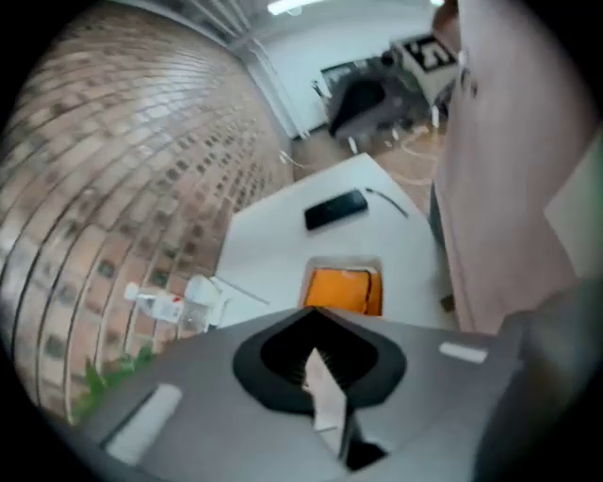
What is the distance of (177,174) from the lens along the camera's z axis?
37.4cm

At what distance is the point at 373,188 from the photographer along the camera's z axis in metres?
0.34

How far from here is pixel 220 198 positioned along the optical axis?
560 mm

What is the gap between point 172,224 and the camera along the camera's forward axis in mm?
335

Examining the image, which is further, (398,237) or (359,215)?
(359,215)

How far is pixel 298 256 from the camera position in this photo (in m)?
0.33

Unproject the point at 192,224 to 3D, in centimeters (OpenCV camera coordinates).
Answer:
(-36.7, -5.1, 40.1)

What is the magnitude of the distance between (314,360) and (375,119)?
0.35m

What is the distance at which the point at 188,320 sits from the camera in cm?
25.2

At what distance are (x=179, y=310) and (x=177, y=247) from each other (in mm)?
191

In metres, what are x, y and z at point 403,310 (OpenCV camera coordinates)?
(0.154, 0.109, 0.180)

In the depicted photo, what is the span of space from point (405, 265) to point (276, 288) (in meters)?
0.26

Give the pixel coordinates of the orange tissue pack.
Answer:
(343, 291)

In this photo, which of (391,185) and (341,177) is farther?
(341,177)

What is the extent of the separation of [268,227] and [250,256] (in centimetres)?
10.5

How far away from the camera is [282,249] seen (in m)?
0.36

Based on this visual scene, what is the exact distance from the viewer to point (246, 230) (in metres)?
0.47

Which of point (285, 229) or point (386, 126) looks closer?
point (386, 126)
